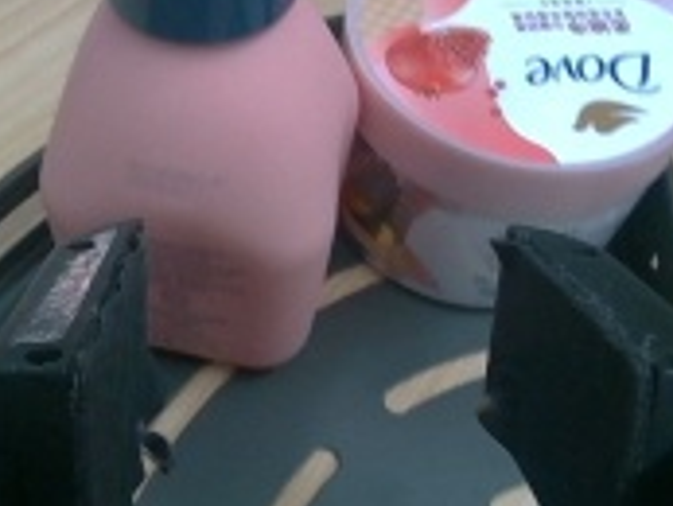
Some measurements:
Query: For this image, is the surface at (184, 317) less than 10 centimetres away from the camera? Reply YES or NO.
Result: NO.
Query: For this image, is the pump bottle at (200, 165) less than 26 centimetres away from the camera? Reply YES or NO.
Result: YES.
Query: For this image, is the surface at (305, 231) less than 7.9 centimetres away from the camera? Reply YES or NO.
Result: NO.
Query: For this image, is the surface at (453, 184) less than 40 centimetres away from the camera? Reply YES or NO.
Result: YES.
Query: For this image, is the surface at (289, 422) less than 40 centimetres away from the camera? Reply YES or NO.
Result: YES.
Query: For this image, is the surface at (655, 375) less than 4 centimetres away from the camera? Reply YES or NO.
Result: NO.
